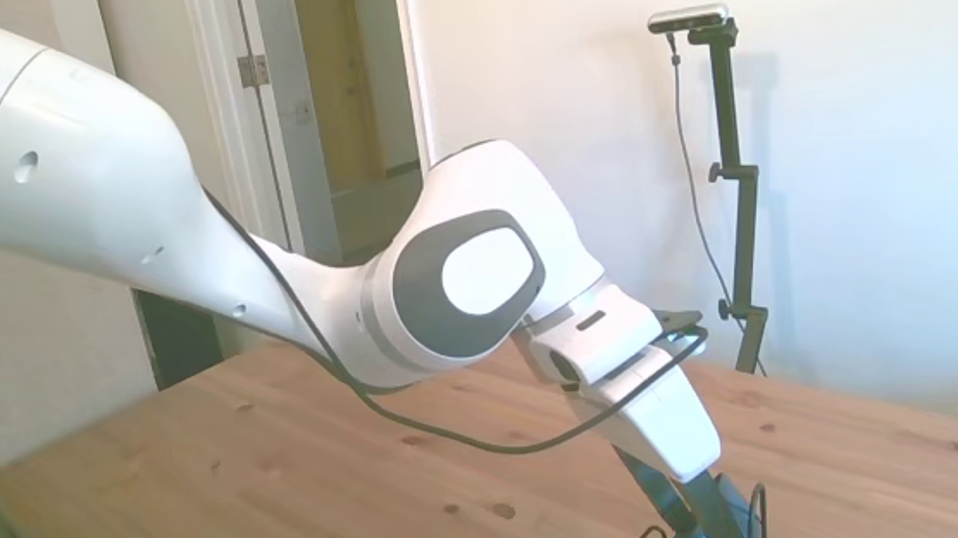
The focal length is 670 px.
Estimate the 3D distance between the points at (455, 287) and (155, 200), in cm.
17.3
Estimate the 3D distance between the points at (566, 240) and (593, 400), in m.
0.131
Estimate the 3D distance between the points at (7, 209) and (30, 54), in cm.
8.0
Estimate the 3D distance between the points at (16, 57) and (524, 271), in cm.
29.8
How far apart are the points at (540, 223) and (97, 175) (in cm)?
27.0
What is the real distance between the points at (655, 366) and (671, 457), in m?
0.054
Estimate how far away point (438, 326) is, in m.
0.398
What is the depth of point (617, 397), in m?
0.412
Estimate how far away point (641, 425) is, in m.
0.406
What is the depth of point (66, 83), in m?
0.330
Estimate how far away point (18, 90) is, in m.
0.315
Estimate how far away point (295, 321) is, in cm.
47.7
